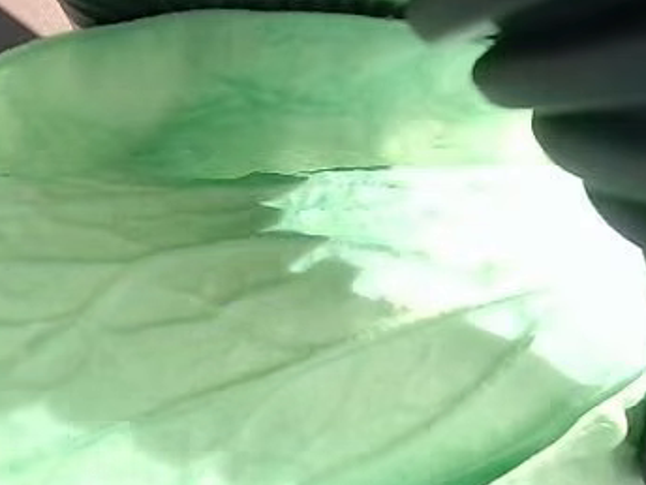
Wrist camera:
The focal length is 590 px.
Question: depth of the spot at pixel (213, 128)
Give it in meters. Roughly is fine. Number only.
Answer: 0.10

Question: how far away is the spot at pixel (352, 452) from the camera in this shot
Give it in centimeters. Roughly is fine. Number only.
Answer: 9

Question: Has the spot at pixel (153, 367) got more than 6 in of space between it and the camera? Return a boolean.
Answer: False

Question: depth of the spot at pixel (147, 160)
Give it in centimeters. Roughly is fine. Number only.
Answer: 10

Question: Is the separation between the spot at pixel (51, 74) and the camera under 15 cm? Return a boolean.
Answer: True

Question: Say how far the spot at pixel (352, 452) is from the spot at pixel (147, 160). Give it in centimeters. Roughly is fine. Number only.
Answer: 6

